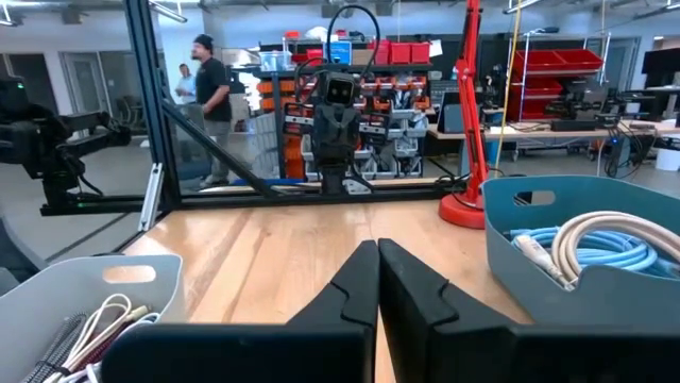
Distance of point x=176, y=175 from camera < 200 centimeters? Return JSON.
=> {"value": true}
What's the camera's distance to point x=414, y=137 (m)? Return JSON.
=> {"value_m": 2.35}
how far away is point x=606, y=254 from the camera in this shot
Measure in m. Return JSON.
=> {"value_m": 0.36}
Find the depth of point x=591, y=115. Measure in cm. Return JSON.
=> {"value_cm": 235}
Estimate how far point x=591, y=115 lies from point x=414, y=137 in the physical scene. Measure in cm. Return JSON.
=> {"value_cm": 123}
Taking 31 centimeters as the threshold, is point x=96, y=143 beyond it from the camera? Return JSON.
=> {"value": true}
